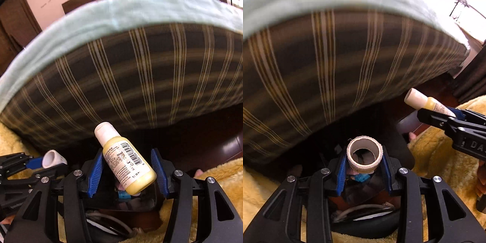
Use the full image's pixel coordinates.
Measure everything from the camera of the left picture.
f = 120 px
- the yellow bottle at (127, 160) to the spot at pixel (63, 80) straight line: 104 millimeters
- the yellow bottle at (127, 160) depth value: 92 millimeters
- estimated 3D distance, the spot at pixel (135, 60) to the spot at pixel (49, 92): 106 millimeters
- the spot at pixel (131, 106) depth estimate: 153 millimeters
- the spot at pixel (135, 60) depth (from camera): 99 millimeters
